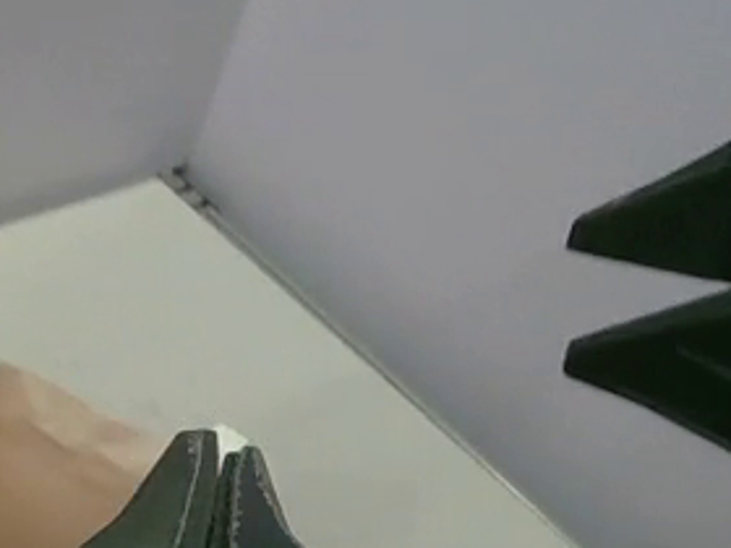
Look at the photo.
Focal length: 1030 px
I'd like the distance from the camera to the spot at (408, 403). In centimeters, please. 100.1 centimeters
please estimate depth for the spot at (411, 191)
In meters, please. 1.015 meters
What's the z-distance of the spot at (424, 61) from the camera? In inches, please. 38.3 inches
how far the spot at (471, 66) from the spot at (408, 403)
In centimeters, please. 31.9 centimeters
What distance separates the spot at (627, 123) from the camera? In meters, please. 0.878 meters
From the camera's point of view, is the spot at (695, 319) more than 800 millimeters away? No
